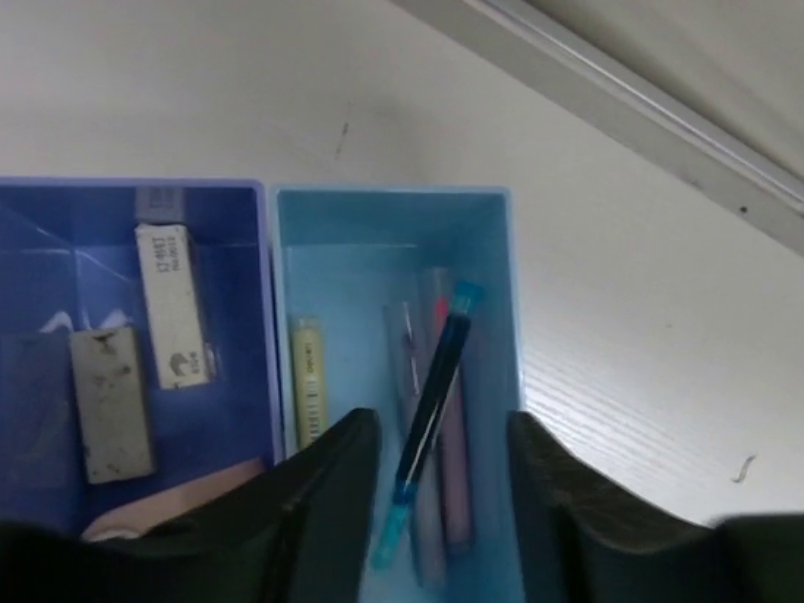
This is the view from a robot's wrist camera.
How far is the yellow stick seen at (x=306, y=400) beyond where the jaws currently end, along the gripper axis? Give it in cm.
=> Around 4.4 cm
How far is the pink pen seen at (x=459, y=483) beyond where the jaws currently end, along the gripper axis? Give it in cm.
=> Around 2.9 cm
How far is the metal rail seen at (x=678, y=132) beyond where the jaws currently end, along the gripper axis? Give it in cm.
=> Around 19.8 cm
How far is the dark blue bin seen at (x=49, y=234) beyond where the jaws currently end, along the gripper axis? Give it in cm.
=> Around 6.9 cm
How far is the light blue bin seen at (x=488, y=234) beyond where the jaws currently end, along the gripper axis? Give it in cm.
=> Around 7.7 cm
Can you confirm the jaws are lined up with the light blue bin seen at (x=488, y=234) to within 3.3 cm? Reply YES or NO.
=> YES
